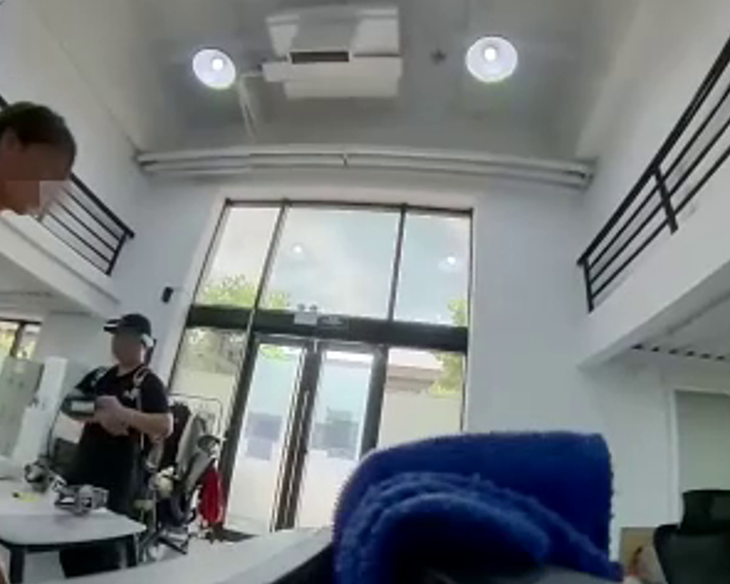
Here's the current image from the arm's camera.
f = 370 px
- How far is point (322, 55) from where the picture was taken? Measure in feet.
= 12
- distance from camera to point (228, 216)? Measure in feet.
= 18
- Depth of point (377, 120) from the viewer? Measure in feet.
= 17
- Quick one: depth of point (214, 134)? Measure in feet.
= 18
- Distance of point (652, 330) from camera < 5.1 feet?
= No.
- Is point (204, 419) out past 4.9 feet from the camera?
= Yes.
